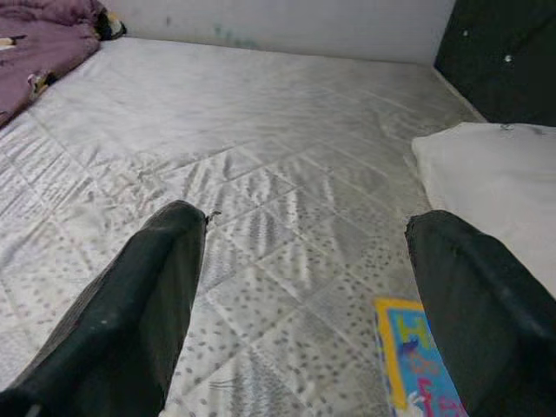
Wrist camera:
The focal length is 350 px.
> How far does the spot at pixel 76,310 lie from the point of view of this shot (cm)? Reply in plain English.
6 cm or so.
> Is the flat colourful book at 418,356 at a shallower depth than the spot at pixel 94,107? Answer yes or no.
yes
> Which of these two is further from the camera: the spot at pixel 98,217, the spot at pixel 426,167? Reply in plain English.
That's the spot at pixel 426,167.
> Could you check if the spot at pixel 299,197 is closer to the camera than 40 cm? Answer yes or no.
no
> How much farther from the viewer is the spot at pixel 135,101 than the spot at pixel 32,264 (cm)? Reply in plain English.
Approximately 43 cm.
